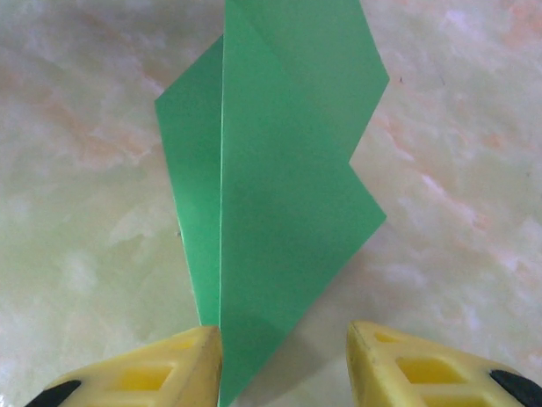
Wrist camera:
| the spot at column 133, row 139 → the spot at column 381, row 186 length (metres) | 0.124 |
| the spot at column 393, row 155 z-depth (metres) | 0.184 |
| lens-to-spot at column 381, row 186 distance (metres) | 0.174 |
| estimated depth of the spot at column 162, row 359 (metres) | 0.072 |
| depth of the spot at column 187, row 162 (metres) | 0.160 |
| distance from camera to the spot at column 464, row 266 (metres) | 0.163 |
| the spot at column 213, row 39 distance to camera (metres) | 0.197 |
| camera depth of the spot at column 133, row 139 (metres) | 0.163 |
